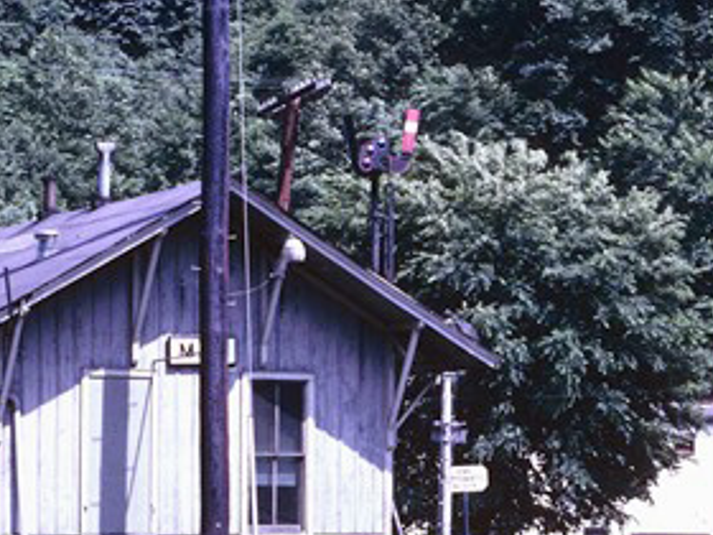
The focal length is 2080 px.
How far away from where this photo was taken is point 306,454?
82.3 ft

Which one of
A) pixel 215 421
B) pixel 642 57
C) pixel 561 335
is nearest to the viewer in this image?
pixel 215 421

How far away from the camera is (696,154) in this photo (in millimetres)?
65911

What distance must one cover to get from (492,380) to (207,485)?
53.6ft

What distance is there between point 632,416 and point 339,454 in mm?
14948

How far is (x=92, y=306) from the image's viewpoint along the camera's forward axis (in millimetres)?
24039

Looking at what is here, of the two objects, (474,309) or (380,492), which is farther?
(474,309)

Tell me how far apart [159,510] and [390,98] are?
2054 inches

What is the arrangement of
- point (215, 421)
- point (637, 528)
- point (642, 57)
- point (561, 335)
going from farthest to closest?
1. point (642, 57)
2. point (637, 528)
3. point (561, 335)
4. point (215, 421)

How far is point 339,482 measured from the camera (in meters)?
25.2

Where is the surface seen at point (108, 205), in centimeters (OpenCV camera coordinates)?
(-380, -95, 3181)

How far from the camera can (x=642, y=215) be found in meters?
40.1

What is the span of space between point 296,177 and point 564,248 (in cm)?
2133

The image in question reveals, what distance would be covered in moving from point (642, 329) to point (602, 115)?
1515 inches

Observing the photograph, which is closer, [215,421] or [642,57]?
[215,421]

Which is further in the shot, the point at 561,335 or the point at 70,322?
the point at 561,335

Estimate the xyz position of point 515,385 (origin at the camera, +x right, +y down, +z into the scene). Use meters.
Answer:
(2.94, 2.19, 38.38)

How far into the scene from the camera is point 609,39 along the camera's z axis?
7631cm

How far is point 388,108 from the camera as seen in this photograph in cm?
7191

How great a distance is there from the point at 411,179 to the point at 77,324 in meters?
19.8

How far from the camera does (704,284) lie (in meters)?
66.8

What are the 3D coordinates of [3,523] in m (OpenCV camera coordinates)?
(-4.01, 2.91, 23.44)

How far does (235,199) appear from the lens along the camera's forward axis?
24.0m
